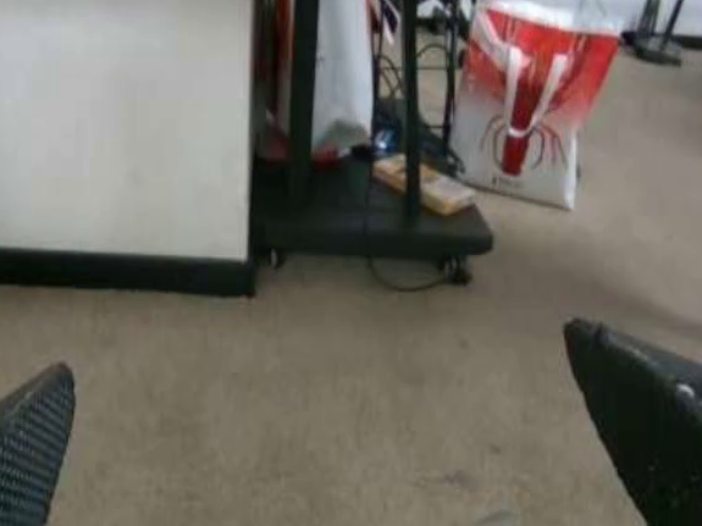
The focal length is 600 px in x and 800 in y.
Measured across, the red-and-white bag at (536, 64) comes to 10.0 in.
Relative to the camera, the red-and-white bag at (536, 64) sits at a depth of 47.2 in.
